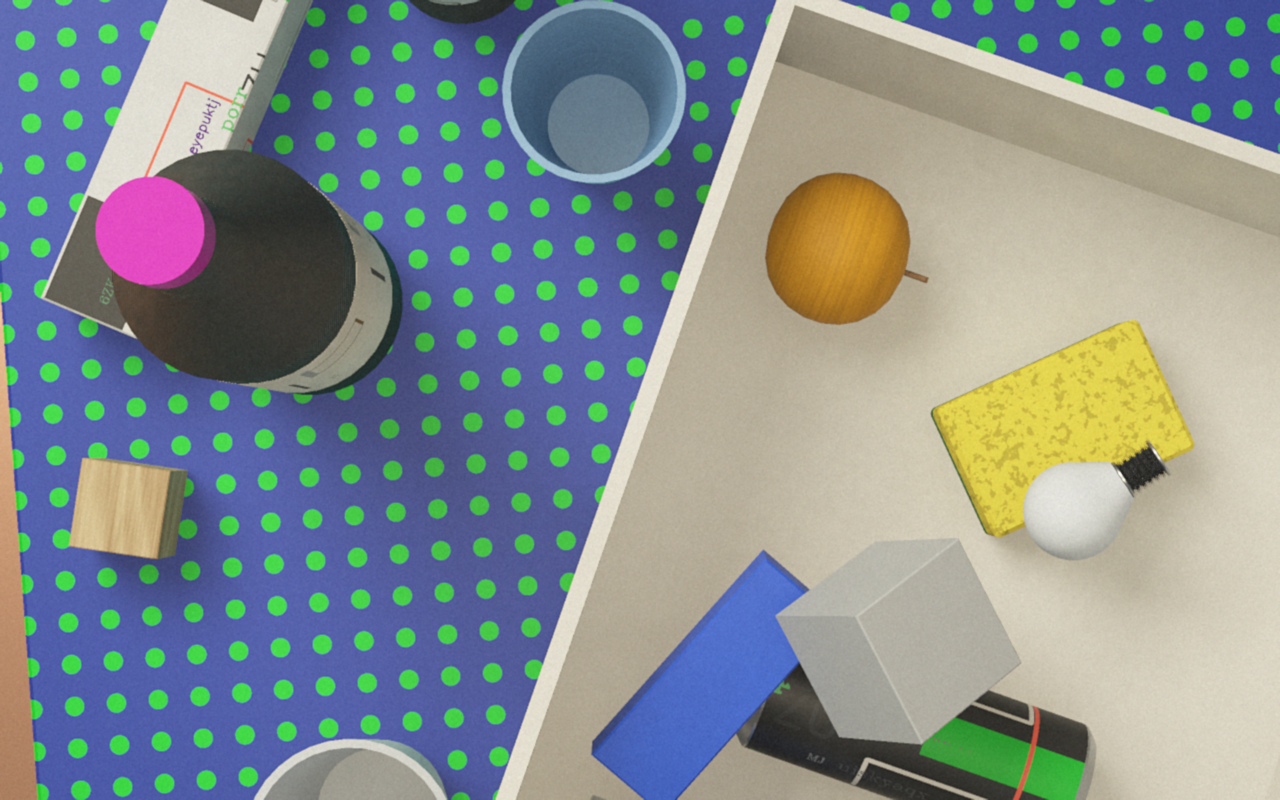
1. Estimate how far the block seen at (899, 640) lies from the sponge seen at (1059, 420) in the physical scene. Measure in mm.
147
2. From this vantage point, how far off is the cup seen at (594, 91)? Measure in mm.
922
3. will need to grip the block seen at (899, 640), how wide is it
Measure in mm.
73
